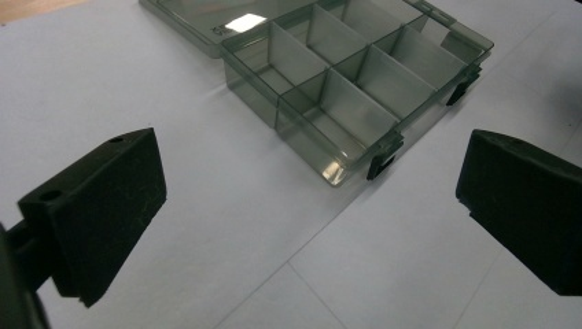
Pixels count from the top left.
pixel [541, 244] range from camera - 3 inches
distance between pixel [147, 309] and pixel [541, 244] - 7 inches
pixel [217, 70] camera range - 10 inches
